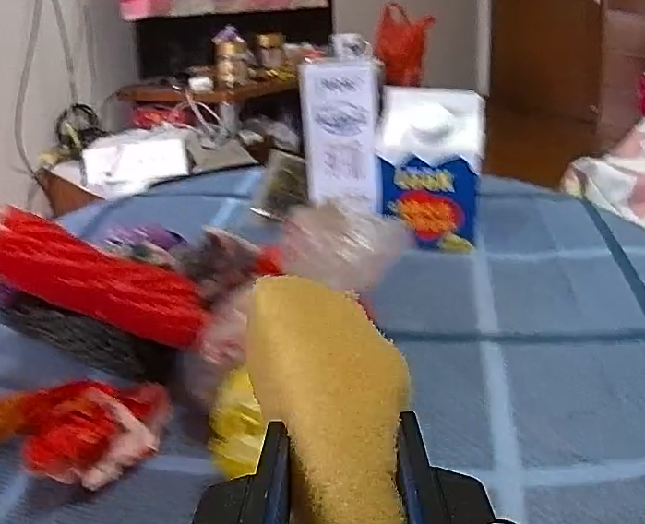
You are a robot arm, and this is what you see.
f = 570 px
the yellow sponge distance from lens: 10.9 centimeters
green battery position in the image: Not in frame
